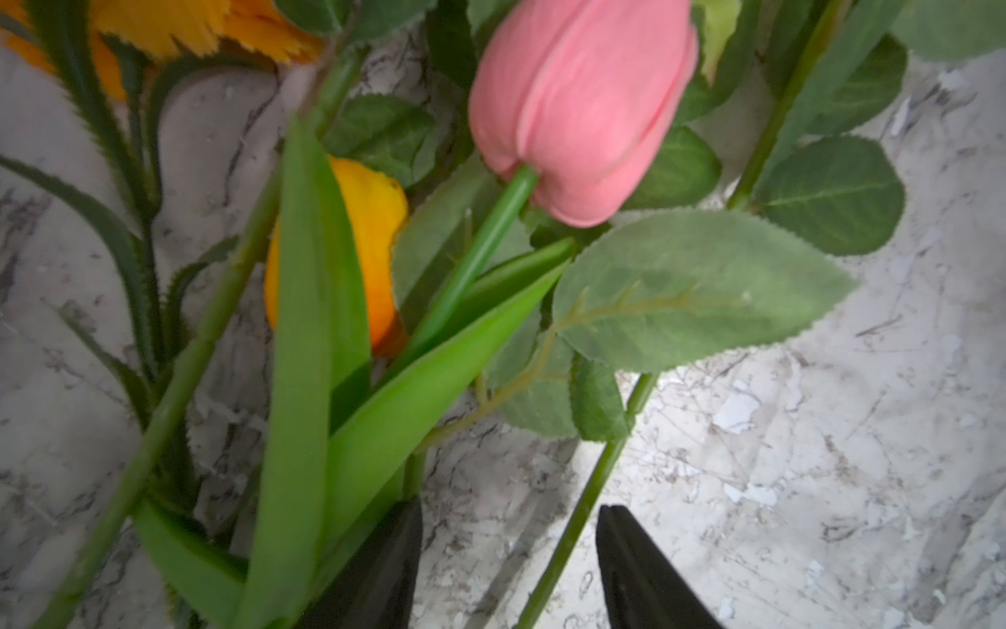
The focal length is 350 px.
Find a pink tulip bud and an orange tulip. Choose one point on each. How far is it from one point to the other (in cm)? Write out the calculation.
Pink tulip bud: at (582, 109), depth ≈ 5.9 cm
Orange tulip: at (375, 239), depth ≈ 7.8 cm
Gap in the image plane ≈ 4.5 cm
Depth gap = 7.8 - 5.9 = 1.9 cm
Total distance = sqrt(gap in the image plane^2 + depth gap^2) = sqrt(4.5^2 + 1.9^2) = 4.9 cm
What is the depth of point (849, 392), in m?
0.120
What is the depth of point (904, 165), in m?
0.116
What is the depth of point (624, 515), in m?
0.084
